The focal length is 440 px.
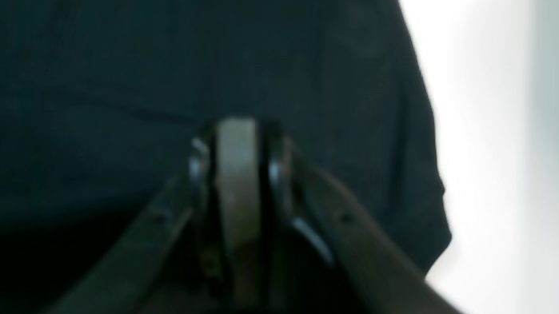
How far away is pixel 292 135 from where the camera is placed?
25.4cm

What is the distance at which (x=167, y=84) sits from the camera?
254 millimetres

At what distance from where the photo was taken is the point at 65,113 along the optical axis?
0.24 m

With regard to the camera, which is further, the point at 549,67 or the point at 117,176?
the point at 549,67

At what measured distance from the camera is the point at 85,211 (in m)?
0.22

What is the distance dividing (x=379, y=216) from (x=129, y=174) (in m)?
0.14

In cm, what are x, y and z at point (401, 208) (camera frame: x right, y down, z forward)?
(6.8, 2.9, 24.9)

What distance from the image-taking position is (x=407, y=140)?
26.6 centimetres

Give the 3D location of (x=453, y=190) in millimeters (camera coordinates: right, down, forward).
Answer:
(100, 20, 259)

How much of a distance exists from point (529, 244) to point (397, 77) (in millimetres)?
125

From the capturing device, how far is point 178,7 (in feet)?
0.90

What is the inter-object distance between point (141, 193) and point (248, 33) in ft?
0.39

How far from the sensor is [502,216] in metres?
0.26

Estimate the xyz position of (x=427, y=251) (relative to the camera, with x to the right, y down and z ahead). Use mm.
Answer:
(81, 52, 243)

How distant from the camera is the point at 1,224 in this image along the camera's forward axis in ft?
0.68

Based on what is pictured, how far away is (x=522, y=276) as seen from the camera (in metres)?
0.25

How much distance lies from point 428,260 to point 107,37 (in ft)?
0.73

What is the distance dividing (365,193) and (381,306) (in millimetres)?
192

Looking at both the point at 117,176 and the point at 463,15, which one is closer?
the point at 117,176

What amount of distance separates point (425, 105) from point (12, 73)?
0.795ft
